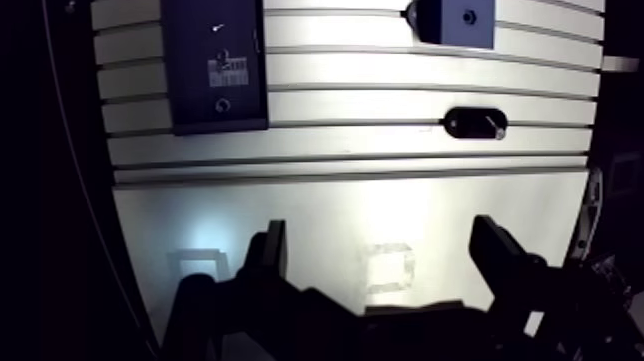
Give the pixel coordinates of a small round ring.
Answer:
[223,105]

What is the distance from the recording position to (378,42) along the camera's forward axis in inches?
18.79

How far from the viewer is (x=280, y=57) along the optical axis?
47.5cm

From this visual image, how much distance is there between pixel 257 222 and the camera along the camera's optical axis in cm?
54.9

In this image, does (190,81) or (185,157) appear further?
(185,157)

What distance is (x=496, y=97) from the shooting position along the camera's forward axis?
0.520 metres

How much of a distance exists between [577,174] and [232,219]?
0.585m

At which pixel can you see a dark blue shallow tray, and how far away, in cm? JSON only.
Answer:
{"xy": [191, 52], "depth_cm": 45.2}

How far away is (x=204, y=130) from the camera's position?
47.0 cm

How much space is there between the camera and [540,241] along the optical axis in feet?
2.024

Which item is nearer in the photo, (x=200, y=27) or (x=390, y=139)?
(x=200, y=27)

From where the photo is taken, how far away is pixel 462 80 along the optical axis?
0.506 meters

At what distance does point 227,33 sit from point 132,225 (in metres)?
0.314

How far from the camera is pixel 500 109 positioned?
52.7 cm

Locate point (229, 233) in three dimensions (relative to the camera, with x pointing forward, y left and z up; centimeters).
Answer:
(54.9, 13.5, -7.8)

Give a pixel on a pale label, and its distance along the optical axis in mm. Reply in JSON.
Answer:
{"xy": [223, 74], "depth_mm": 468}

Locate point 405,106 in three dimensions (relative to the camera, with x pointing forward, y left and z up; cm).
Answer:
(51.4, -11.5, 10.2)

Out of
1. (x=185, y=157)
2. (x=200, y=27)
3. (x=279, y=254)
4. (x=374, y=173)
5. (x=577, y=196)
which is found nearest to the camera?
(x=279, y=254)

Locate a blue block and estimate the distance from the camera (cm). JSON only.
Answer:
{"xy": [462, 17], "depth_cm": 40.6}

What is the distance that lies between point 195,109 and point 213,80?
4.6cm

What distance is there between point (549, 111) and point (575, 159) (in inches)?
4.63
